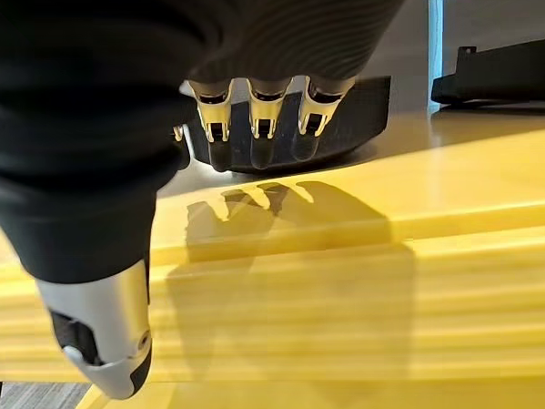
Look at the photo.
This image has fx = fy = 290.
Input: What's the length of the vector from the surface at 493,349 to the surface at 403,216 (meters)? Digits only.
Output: 0.045
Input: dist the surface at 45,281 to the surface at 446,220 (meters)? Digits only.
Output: 0.103
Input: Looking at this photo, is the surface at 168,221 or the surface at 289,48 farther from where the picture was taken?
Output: surface at 168,221
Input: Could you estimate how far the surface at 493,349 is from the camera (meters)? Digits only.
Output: 0.084
